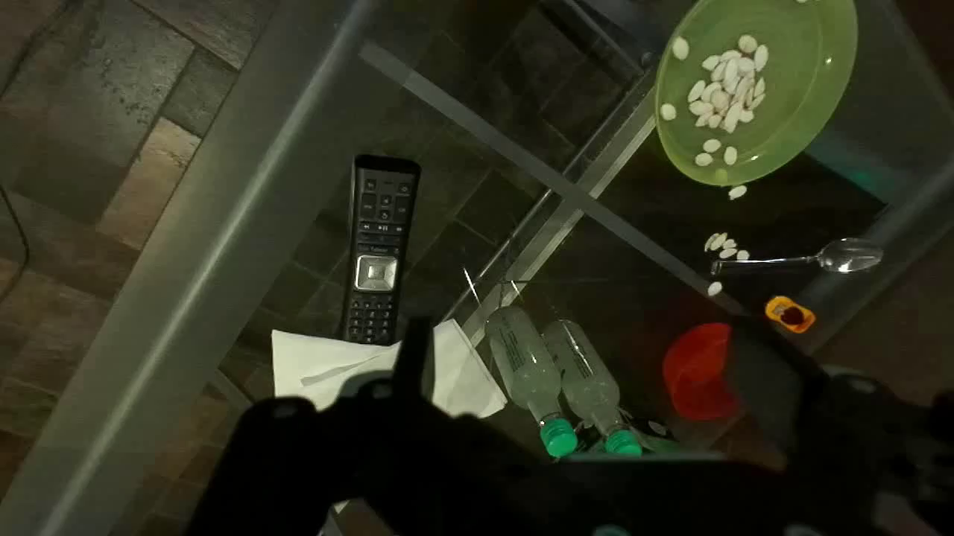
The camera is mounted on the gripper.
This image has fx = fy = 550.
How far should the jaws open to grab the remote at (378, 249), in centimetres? Roughly 4.6 centimetres.
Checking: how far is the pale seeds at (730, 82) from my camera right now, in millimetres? It's roughly 470 millimetres from the lens.
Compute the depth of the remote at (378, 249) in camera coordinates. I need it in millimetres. It's 453 millimetres away.
